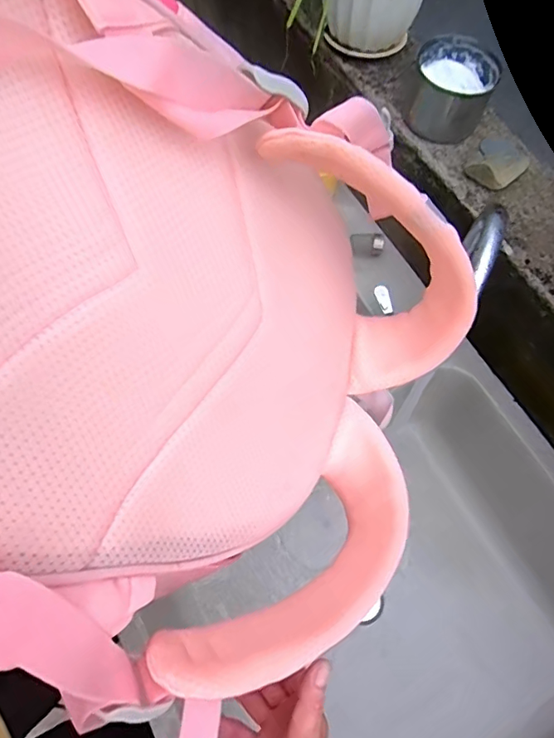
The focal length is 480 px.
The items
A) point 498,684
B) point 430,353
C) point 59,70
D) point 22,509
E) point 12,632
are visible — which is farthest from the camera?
point 498,684

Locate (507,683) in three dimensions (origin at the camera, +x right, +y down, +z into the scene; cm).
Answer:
(32.0, 43.8, 66.6)

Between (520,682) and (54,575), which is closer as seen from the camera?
(54,575)

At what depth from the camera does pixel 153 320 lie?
0.242 metres

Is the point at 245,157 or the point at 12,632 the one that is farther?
the point at 245,157

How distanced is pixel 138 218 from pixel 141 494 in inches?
5.42

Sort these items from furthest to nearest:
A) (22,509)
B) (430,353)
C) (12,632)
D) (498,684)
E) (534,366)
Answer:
(498,684) > (534,366) > (430,353) > (22,509) > (12,632)

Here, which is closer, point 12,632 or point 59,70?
point 12,632

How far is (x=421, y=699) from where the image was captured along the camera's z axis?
27.51 inches

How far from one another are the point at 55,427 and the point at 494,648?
0.757 meters

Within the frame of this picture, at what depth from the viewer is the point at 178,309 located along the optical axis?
25.2cm

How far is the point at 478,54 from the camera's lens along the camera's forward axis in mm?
608

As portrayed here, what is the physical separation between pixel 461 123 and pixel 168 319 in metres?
0.543

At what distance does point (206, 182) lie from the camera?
26.2 cm

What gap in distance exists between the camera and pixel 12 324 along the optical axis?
0.198 metres

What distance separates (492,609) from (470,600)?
0.111ft

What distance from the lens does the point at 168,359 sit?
25.1cm

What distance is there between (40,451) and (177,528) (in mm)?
88

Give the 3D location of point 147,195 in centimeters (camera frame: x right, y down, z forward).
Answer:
(-6.5, -8.7, 24.1)

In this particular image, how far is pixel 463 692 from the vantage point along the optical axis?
683mm

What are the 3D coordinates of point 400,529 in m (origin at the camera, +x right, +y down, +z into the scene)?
(0.088, 0.114, 0.341)

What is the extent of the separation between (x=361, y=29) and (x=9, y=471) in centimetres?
69.4

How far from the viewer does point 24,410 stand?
199mm
